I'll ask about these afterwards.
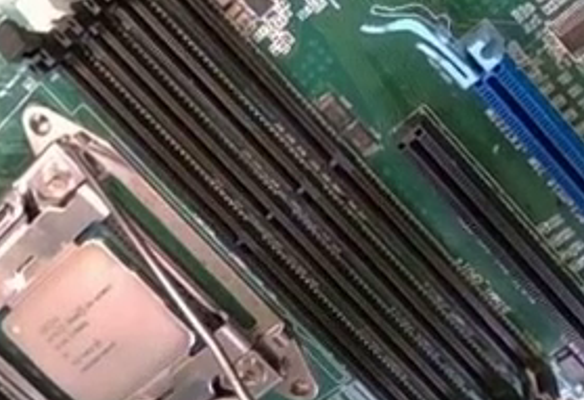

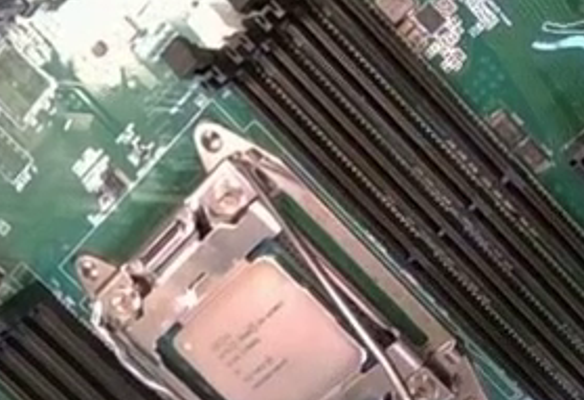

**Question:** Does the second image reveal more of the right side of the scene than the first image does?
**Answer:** no

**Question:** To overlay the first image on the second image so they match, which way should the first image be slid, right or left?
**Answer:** right

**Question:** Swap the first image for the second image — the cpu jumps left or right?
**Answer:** right

